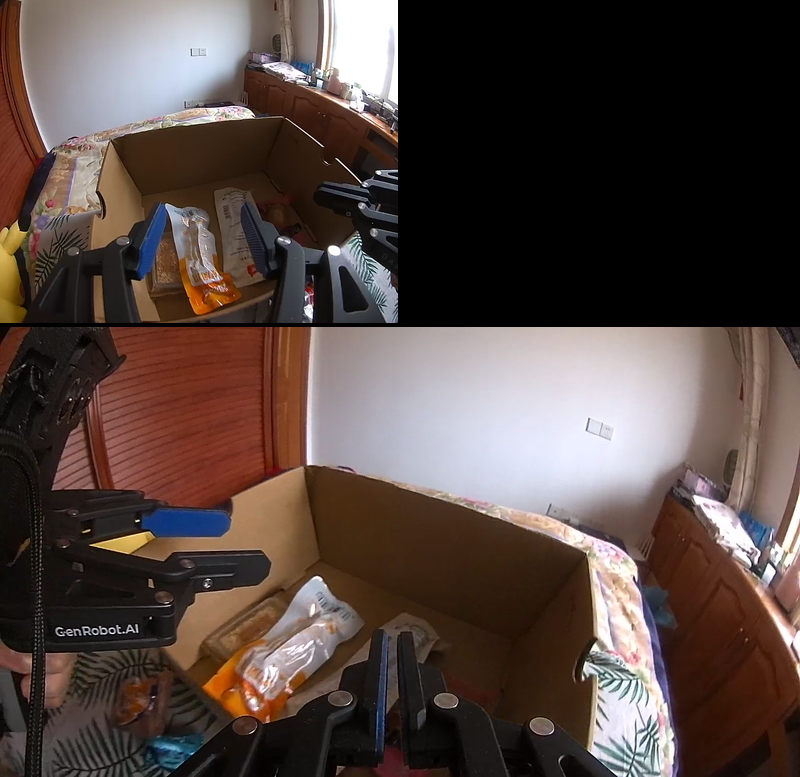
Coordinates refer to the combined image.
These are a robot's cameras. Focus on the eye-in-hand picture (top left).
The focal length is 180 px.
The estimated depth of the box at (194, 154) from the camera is 286 millimeters.
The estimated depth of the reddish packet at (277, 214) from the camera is 244 millimeters.
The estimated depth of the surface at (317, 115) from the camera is 1132 millimeters.
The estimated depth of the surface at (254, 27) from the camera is 1558 millimeters.
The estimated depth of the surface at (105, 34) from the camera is 1162 millimeters.
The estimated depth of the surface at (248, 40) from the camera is 1645 millimeters.
